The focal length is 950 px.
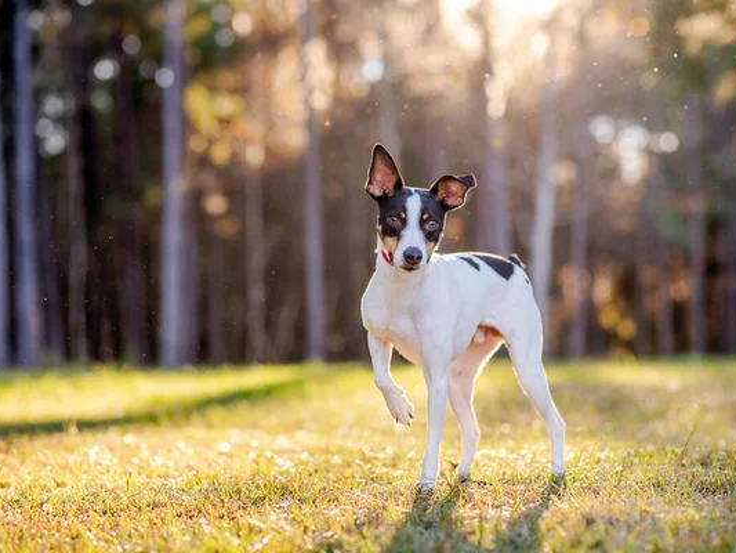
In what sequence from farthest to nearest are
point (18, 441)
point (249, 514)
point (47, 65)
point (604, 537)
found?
1. point (47, 65)
2. point (18, 441)
3. point (249, 514)
4. point (604, 537)

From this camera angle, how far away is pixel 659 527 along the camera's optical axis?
15.0 feet

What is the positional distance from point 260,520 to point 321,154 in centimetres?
2745

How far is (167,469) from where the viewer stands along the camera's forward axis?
23.6ft

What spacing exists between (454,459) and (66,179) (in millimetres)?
26988

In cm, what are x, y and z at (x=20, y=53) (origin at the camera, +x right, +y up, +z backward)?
(-769, 493, -2114)

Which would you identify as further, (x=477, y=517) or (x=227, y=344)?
(x=227, y=344)

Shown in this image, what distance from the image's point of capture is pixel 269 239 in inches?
1414

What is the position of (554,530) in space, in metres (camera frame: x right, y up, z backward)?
(0.91, -1.24, -4.63)

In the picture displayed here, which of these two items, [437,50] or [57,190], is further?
[57,190]

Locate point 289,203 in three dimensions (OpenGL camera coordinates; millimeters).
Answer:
(-2898, 2671, -35059)

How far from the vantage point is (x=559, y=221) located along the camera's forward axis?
37213 millimetres

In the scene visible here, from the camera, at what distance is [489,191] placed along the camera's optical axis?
2401 centimetres

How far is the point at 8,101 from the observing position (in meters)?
26.0

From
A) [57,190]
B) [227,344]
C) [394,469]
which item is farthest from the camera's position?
[227,344]

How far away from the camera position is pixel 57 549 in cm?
483

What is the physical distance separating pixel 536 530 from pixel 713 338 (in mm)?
42534

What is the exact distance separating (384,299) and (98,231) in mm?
25486

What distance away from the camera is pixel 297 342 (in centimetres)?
3994

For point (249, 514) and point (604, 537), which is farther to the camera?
point (249, 514)

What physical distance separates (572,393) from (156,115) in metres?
20.5

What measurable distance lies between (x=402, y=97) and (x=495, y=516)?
75.4ft

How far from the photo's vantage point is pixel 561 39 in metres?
23.4
